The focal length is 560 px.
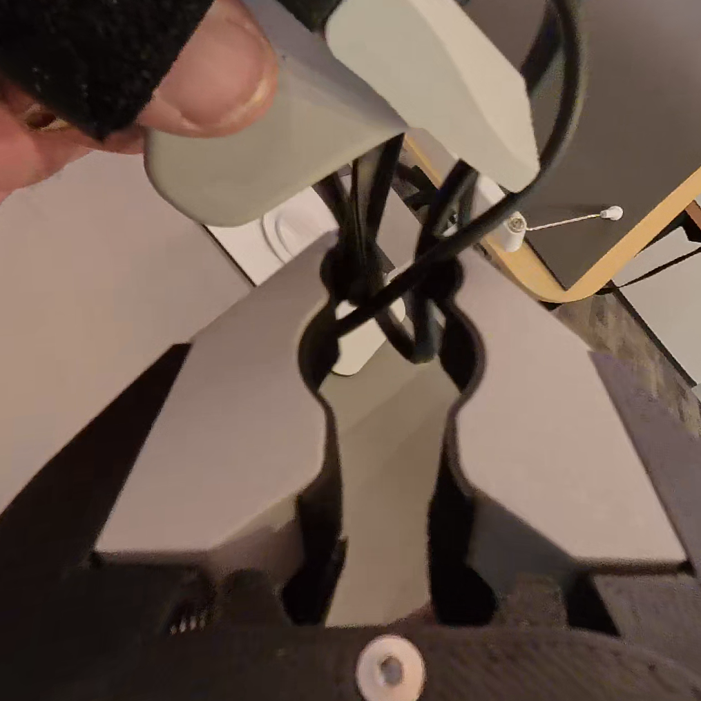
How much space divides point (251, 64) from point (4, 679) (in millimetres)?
75

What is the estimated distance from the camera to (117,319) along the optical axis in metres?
0.333

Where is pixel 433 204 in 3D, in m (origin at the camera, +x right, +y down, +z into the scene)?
(0.018, -0.032, 0.115)

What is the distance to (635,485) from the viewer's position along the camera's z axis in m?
0.071

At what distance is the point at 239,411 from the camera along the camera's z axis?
8.4 centimetres

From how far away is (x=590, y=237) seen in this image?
382 millimetres

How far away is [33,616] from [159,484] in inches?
0.70

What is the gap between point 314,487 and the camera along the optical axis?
2.90 inches

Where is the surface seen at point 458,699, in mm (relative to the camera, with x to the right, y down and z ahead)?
(10, 30, 51)

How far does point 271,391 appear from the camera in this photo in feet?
0.284

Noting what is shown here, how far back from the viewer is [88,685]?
5.4cm

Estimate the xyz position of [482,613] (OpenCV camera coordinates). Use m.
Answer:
(0.077, 0.147, 0.333)

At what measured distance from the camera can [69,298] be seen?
1.046ft

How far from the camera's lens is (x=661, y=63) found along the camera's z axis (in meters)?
0.412
